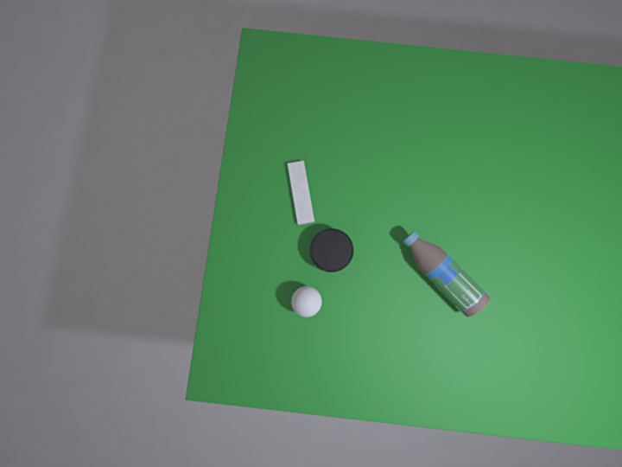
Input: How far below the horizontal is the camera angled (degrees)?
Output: 82°
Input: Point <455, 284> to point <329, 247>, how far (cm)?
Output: 23.9 centimeters
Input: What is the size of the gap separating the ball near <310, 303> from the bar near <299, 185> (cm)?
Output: 12.5 centimeters
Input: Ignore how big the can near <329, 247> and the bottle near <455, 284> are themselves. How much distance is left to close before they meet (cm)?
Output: 9.7 centimeters
